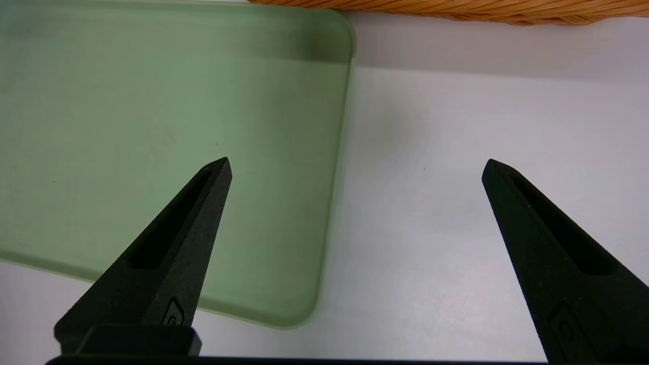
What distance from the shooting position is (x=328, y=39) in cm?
27.9

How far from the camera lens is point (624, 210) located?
0.238m

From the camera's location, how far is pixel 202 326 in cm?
30.2

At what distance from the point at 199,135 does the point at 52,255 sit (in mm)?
204

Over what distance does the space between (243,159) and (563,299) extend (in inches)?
10.20

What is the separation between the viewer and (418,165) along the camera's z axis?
26.6cm

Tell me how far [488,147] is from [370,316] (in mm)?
166

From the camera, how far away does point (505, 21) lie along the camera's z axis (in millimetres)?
251

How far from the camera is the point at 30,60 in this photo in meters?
0.338

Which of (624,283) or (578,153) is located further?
(578,153)

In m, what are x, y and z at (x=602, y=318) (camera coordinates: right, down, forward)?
(0.052, 0.025, 0.062)

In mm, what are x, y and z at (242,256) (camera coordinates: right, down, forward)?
(-76, 64, 293)

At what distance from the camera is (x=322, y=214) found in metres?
0.280

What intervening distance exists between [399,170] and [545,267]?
19.2 centimetres

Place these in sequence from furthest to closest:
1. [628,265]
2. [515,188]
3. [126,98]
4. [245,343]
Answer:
[126,98], [245,343], [628,265], [515,188]

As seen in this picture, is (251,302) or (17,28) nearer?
(251,302)

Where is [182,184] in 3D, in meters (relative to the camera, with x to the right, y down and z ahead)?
(-0.135, 0.000, 0.305)

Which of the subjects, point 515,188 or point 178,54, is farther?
point 178,54

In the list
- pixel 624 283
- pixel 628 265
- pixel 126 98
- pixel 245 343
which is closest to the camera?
pixel 624 283

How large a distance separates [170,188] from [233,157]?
0.070 m

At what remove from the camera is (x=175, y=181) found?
12.05 inches

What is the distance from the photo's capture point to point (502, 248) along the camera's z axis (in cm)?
25.3

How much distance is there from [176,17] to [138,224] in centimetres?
19.9
